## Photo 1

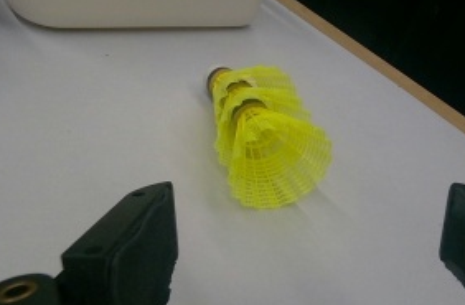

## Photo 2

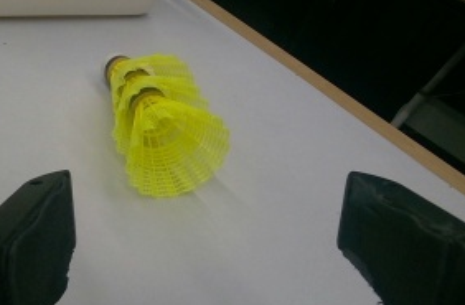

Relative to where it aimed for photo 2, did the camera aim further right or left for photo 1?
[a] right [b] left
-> [b] left
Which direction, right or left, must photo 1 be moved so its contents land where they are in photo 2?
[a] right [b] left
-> [b] left
